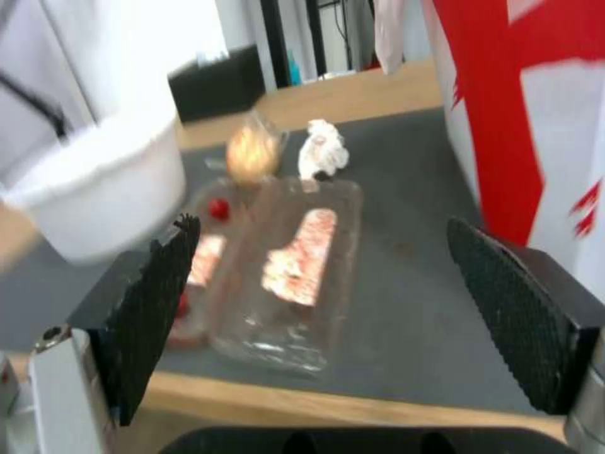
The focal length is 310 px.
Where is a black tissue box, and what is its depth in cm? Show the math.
Position in the image: (225, 86)
Opposite edges: (173, 97), (261, 74)
Span in the image = sqrt((261 - 173)^2 + (97 - 74)^2) = 91 px
True span: about 23.5 cm
Depth = focal length * true span / span in the image = 310 * 23.5 / 91 = 80.1 cm
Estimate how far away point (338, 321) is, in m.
0.266
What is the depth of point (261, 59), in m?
0.984
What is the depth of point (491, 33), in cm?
16.4
